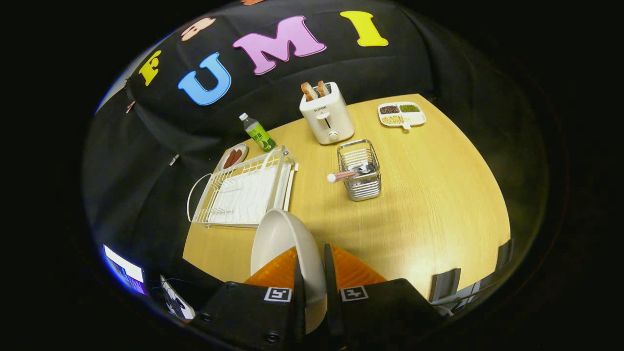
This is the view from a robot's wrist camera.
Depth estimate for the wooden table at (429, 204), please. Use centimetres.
roughly 25.4 centimetres
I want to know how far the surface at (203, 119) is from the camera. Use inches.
roughly 25.9 inches
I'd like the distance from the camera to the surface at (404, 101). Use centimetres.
roughly 44.3 centimetres
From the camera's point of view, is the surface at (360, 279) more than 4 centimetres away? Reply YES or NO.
YES
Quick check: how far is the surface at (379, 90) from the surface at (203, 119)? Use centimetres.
roughly 94.1 centimetres
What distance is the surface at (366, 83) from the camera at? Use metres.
roughly 0.574 metres
